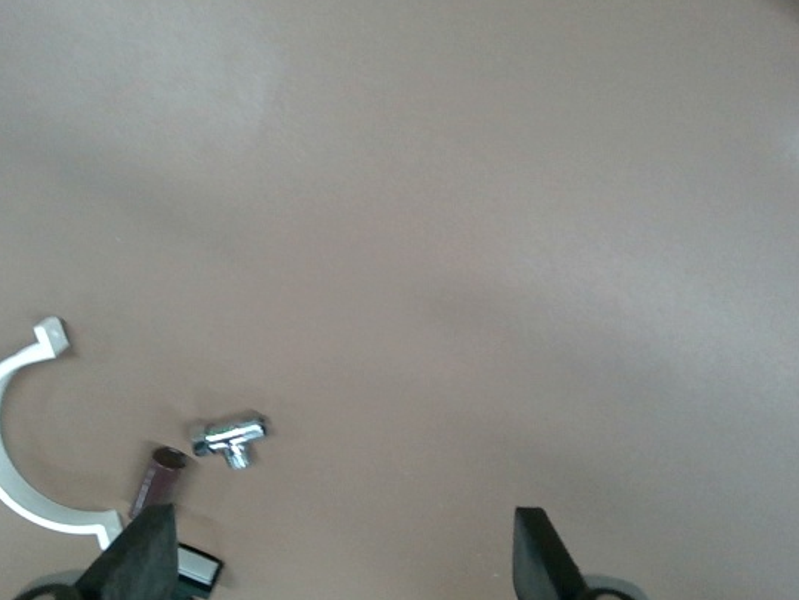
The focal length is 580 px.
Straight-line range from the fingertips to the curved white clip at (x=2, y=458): 44.6 centimeters.
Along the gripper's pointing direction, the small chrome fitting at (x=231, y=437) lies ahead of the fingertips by 29.3 centimeters.
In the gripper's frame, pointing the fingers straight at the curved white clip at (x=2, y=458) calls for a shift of 31.0 centimeters left and 8.1 centimeters down.
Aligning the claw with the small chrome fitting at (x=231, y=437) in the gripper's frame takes 11.0 centimeters left and 5.7 centimeters down.
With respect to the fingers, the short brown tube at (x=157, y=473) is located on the left.
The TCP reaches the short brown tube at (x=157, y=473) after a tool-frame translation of 17.0 centimeters left, 8.5 centimeters down and 29.0 centimeters forward.
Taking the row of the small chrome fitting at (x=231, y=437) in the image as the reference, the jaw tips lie below it.
